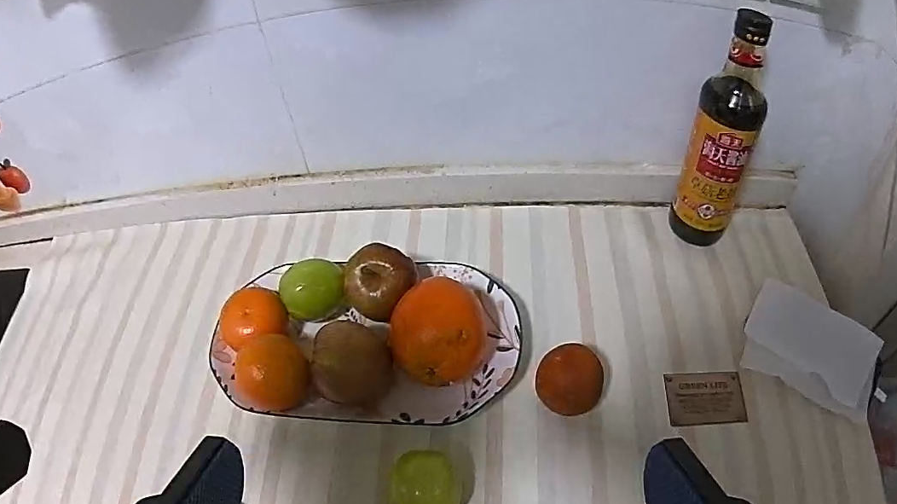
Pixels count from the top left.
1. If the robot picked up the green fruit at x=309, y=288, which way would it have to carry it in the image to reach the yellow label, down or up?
Up
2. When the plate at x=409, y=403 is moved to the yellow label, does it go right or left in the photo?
Right
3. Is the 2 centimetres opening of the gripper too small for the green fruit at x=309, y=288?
Yep
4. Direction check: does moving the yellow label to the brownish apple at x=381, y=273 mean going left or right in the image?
Left
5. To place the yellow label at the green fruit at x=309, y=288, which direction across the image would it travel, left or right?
Left
